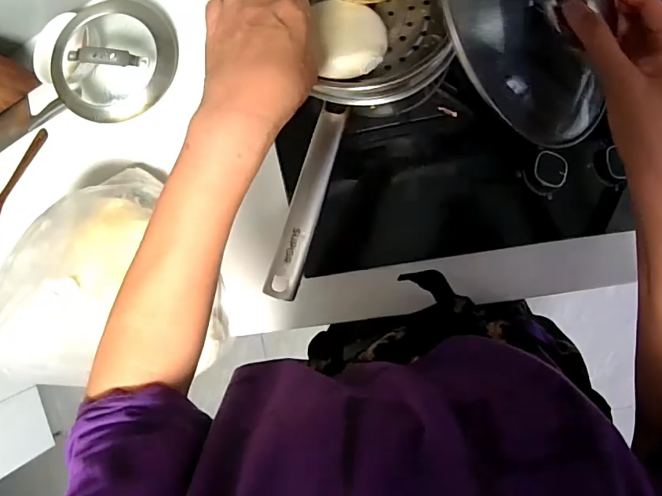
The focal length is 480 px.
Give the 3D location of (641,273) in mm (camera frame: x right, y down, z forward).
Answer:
(236, 9, 309)

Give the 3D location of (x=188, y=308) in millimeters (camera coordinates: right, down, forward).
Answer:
(-90, 38, 297)

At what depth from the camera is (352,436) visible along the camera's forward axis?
247 millimetres

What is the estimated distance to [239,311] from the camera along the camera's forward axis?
0.653m

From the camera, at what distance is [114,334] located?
290 mm

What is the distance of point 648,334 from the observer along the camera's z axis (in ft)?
1.012

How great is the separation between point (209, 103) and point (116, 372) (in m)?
0.182

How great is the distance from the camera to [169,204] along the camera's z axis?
28.6cm

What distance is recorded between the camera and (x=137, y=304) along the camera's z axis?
0.285 metres

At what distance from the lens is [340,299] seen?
719 mm

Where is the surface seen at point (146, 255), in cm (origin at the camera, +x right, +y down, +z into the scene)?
(-11.7, 0.3, 29.1)

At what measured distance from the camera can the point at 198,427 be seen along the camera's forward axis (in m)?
0.285

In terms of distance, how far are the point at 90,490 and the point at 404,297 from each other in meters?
0.618

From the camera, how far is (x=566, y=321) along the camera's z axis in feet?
4.397
